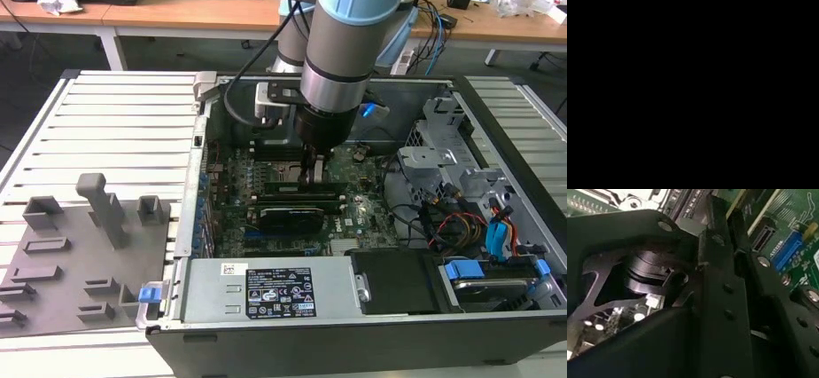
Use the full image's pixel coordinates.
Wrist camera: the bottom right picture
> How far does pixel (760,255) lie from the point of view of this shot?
roughly 0.140 m
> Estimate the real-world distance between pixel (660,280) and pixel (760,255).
roughly 0.045 m
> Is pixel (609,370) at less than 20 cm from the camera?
yes
